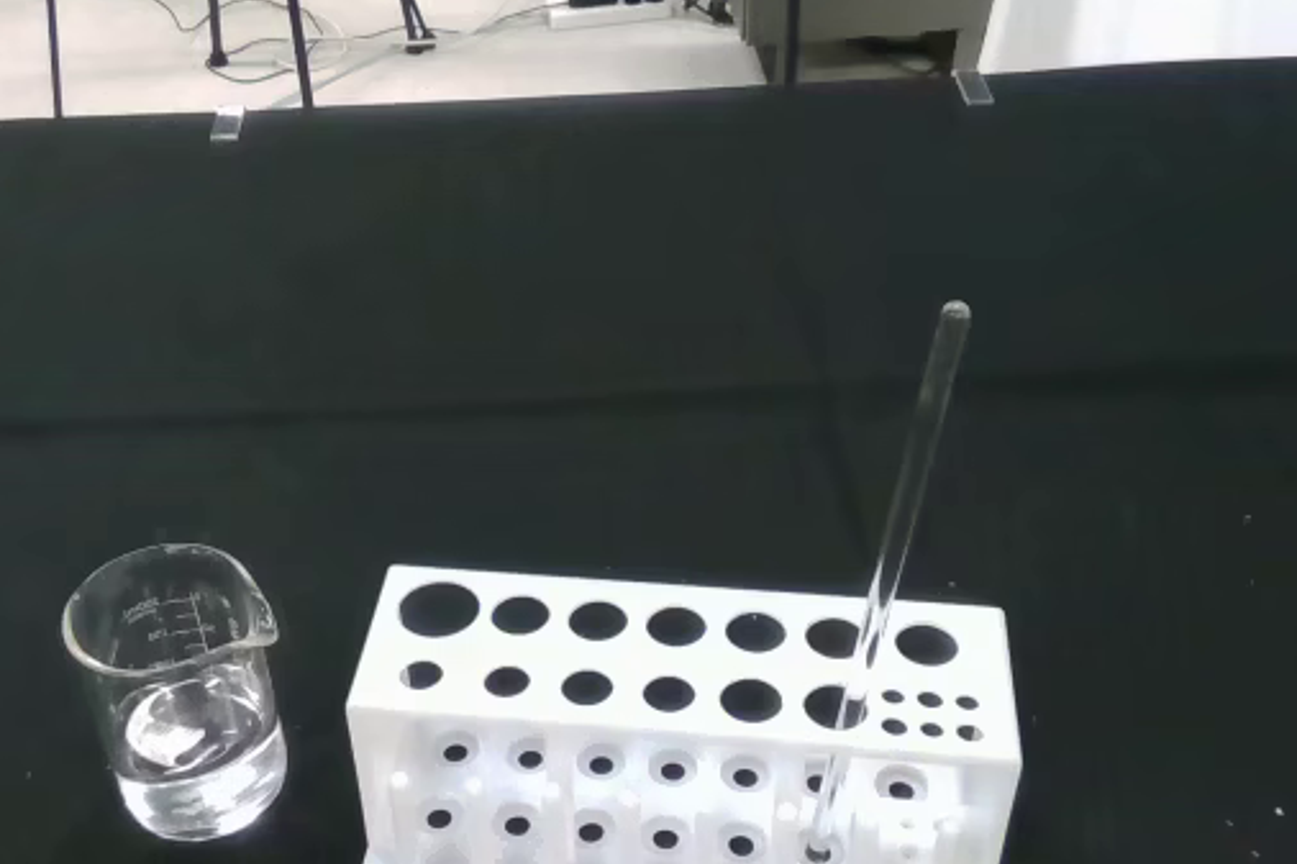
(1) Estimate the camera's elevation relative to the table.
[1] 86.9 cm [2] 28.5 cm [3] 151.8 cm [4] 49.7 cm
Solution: 4
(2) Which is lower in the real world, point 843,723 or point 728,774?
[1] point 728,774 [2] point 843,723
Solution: 1
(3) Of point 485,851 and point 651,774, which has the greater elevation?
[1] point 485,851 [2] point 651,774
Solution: 2
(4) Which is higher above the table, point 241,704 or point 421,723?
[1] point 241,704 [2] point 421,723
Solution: 2
